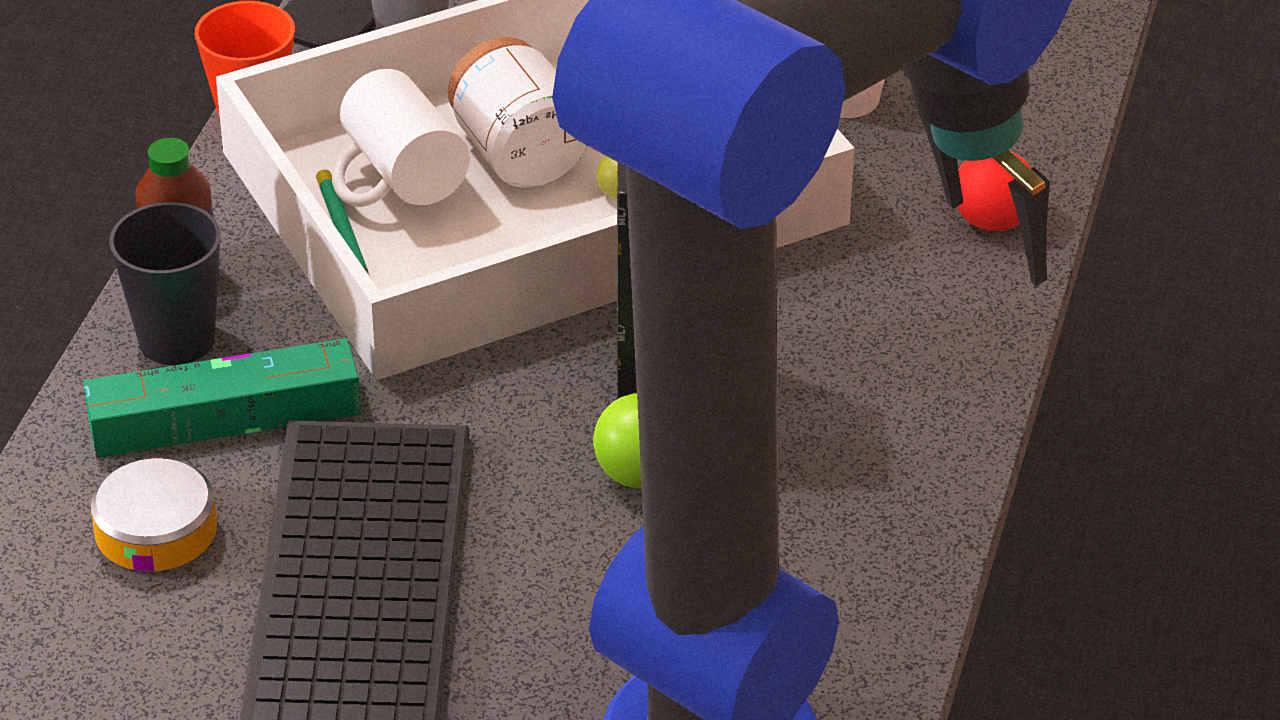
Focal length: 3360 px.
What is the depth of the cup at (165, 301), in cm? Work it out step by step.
True size ≈ 11.9 cm
Edges: (165, 202), (165, 364)
Size in pixels = 364 - 202 = 162 px
Depth = focal length · true size / size in pixels = 3360 · 11.9 / 162 = 246.8 cm
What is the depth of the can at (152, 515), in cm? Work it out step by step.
True size ≈ 8.4 cm
Edges: (93, 522), (215, 508)
Size in pixels = √((215 - 93)² + (522 - 508)²) = 123 px
Depth = focal length · true size / size in pixels = 3360 · 8.4 / 123 = 229.5 cm
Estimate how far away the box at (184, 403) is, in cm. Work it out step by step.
True size ≈ 19.2 cm
Edges: (89, 419), (357, 375)
Size in pixels = √((357 - 89)² + (419 - 375)²) = 272 px
Depth = focal length · true size / size in pixels = 3360 · 19.2 / 272 = 237.2 cm
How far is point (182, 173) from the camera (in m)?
2.465
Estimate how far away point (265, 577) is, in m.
2.293
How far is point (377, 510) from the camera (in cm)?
233.8
